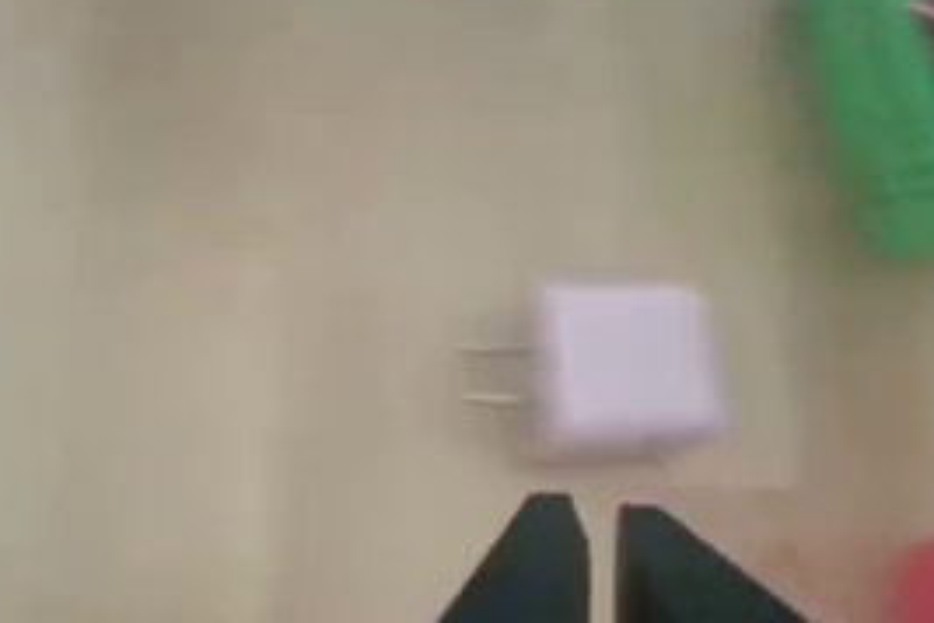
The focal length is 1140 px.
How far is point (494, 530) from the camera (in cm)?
28.0
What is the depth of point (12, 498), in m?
0.247
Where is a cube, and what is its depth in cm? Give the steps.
Position in the image: (620, 369)
Edges: (623, 283), (634, 451)
Apparent size = sqrt((634 - 623)^2 + (451 - 283)^2) = 168 px
Physical size ≈ 4.1 cm
Depth = focal length * physical size / apparent size = 1140 * 4.1 / 168 = 27.8 cm
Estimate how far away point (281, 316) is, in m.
0.275
